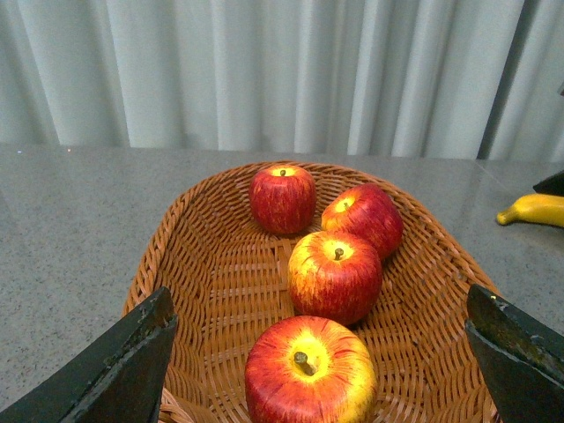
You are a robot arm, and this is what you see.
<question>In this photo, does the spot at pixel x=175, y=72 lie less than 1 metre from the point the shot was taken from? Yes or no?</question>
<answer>yes</answer>
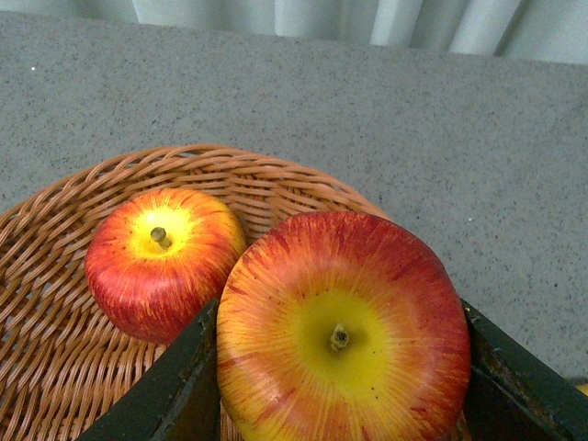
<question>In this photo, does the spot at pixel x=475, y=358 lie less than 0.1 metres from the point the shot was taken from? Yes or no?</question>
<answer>yes</answer>
